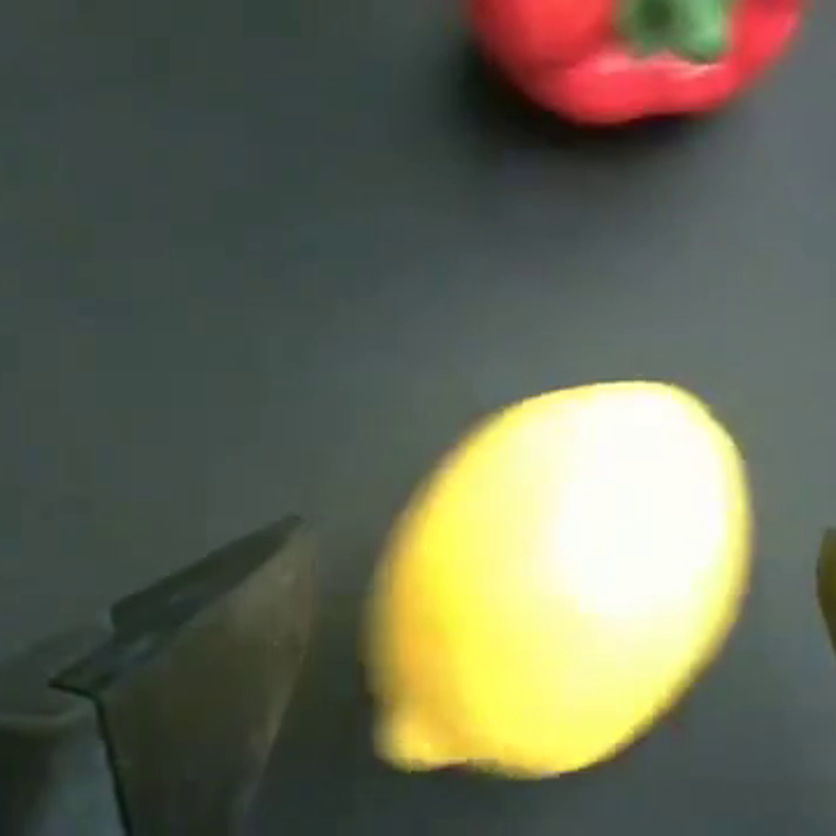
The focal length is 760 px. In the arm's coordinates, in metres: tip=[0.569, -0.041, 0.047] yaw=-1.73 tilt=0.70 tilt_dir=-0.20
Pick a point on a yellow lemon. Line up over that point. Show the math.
Yellow lemon: at (560, 579)
Where the gripper would land: (582, 550)
Gap right in the picture ≈ -0.003 m
Gap up in the picture ≈ -0.005 m
Picture right, in the arm's axes = (cos(yaw), sin(yaw)) = (cos(-1.73), sin(-1.73)) = (-0.159, -0.987)
Picture up, in the arm's axes = (-sin(yaw), cos(yaw)) = (0.987, -0.159)
Move = gap right * picture right + gap up * picture up = -0.003 * (-0.159, -0.987) + (-0.005) * (0.987, -0.159) = (-0.004, 0.004) m
Target = tip + move = (0.569, -0.041) + (-0.004, 0.004) = (0.565, -0.037) m
Length of the move = sqrt((-0.004)^2 + 0.004^2) = 0.006 m
Lined up before the move (within 0.02 m)? 0.006 < 0.02, so yes
